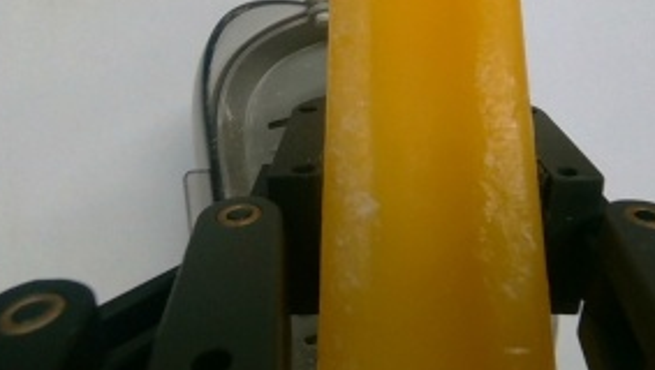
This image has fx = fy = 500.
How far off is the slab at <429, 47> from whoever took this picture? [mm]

77 mm

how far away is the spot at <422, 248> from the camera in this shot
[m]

0.072 m

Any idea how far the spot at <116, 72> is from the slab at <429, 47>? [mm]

140 mm

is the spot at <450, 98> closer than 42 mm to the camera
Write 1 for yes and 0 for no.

0

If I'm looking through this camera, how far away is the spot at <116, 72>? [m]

0.183 m

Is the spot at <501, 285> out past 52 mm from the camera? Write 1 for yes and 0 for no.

1

